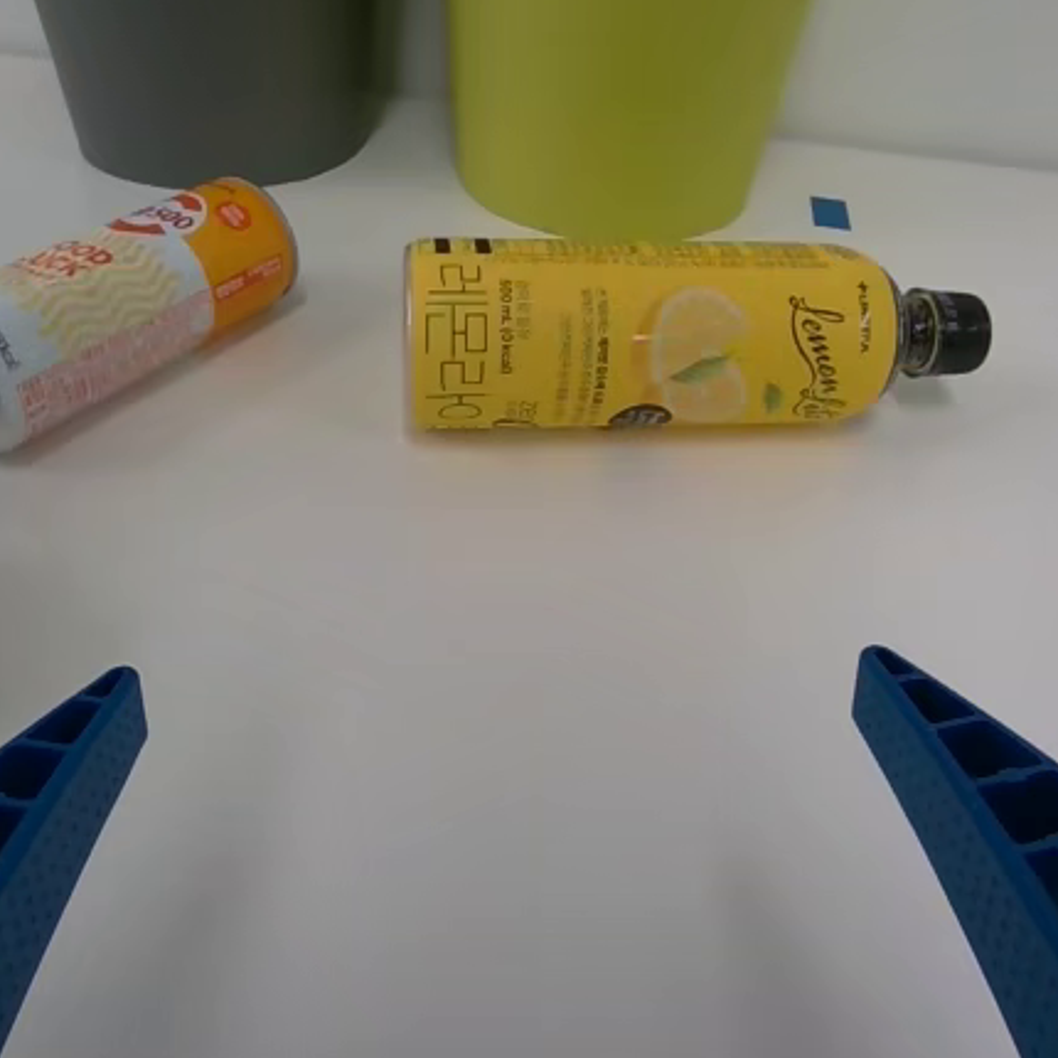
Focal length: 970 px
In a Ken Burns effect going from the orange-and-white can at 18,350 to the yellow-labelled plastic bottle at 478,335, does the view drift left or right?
right

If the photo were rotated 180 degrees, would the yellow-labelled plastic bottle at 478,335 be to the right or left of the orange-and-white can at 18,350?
left

